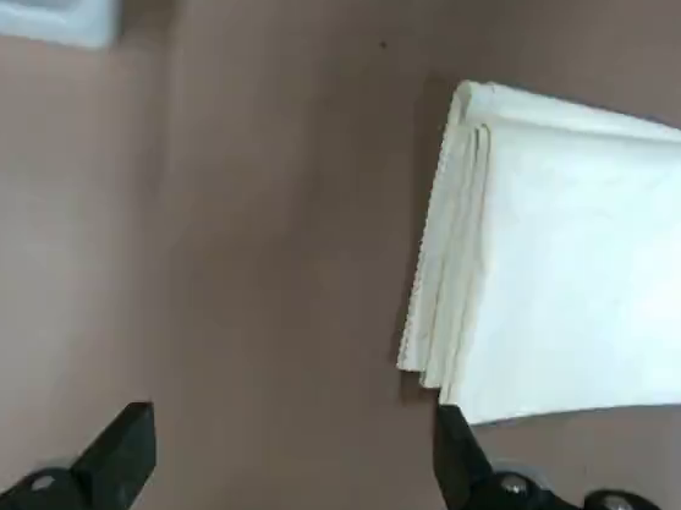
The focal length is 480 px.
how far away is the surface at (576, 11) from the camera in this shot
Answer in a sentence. The scene depth at the surface at (576, 11) is 0.370 metres.
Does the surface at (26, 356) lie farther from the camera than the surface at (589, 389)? no
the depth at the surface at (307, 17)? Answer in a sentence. Seen from the camera, the surface at (307, 17) lies at a depth of 0.311 metres.
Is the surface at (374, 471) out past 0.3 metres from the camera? yes
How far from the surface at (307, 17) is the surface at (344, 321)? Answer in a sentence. A string stretched from the surface at (344, 321) to the surface at (307, 17) would measure 0.214 metres.
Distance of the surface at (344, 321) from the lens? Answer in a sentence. From the viewpoint of this photo, the surface at (344, 321) is 0.360 metres away.
